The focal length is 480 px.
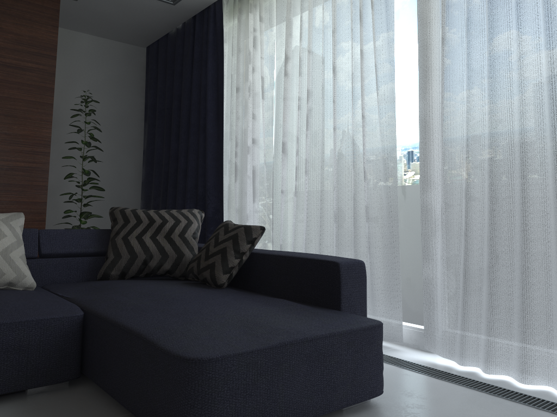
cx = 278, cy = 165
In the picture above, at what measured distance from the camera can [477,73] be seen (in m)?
2.29

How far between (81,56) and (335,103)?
3.10m

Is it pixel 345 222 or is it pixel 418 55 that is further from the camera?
pixel 345 222

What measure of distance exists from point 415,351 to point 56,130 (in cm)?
384

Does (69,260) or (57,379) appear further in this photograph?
(69,260)

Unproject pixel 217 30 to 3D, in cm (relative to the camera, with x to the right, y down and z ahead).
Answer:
(-53, -118, 417)

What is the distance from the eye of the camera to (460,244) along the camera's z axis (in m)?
2.29

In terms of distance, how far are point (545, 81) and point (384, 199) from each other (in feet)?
3.38

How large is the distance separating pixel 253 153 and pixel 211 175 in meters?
0.57

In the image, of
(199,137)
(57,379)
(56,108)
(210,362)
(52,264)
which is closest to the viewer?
(210,362)

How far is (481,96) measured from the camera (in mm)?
2279

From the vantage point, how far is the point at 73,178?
4745mm

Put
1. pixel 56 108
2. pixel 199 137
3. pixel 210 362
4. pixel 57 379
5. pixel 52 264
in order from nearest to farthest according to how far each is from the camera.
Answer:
1. pixel 210 362
2. pixel 57 379
3. pixel 52 264
4. pixel 199 137
5. pixel 56 108

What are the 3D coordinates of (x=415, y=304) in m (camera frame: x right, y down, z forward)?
(0.75, 0.75, 2.61)

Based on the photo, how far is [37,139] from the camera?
361 cm

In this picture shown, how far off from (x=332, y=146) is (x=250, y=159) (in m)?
0.86

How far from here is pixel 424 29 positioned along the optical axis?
2.51 metres

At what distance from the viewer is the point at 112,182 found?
16.3ft

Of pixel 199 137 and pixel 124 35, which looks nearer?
pixel 199 137

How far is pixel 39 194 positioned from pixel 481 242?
10.0 ft

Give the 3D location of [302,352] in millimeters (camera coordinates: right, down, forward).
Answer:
(78, 600, 1539)

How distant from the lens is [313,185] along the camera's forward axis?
316cm

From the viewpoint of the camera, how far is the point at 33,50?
3.64 metres
